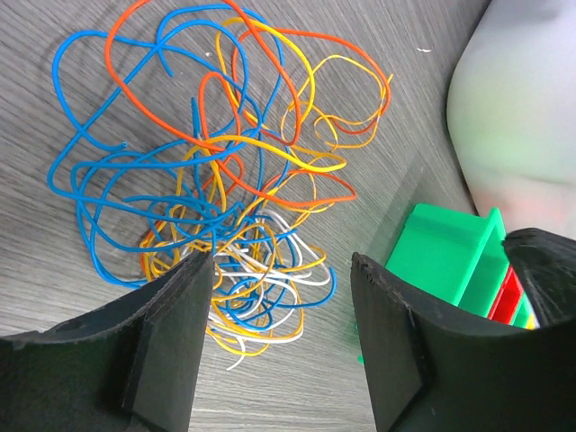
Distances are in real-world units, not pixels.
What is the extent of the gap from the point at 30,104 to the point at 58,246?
61mm

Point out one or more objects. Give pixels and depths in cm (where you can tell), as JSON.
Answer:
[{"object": "cables", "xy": [216, 170]}, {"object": "green bin", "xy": [450, 253], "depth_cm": 32.1}]

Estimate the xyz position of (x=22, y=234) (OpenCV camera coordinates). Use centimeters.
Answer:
(-11.3, 0.7, 14.7)

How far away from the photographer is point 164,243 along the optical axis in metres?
0.182

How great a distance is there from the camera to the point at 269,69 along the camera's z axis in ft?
0.689

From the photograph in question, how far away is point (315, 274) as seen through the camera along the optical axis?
288 mm

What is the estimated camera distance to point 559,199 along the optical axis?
334 mm

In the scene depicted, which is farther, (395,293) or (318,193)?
(318,193)

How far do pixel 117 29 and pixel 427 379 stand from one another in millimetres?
168

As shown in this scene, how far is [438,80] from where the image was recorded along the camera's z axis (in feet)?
1.126

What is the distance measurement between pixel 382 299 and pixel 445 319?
0.081 feet

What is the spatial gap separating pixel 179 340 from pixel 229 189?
0.379 ft

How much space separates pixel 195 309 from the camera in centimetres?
12.1

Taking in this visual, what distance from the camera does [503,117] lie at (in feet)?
1.028

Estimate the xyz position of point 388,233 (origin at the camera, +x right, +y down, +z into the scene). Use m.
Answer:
(0.099, 0.015, 0.350)

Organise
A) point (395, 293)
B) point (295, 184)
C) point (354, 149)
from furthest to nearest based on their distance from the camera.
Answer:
point (354, 149)
point (295, 184)
point (395, 293)

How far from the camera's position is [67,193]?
14.9cm

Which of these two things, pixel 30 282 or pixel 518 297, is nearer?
pixel 30 282
